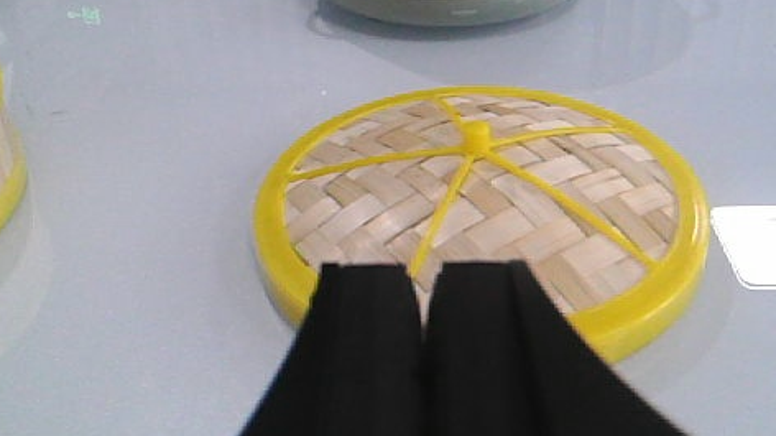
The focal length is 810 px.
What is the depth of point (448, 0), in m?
0.57
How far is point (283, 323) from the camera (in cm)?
35.4
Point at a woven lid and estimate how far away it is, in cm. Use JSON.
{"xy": [426, 180], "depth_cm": 37.9}
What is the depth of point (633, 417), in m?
0.08
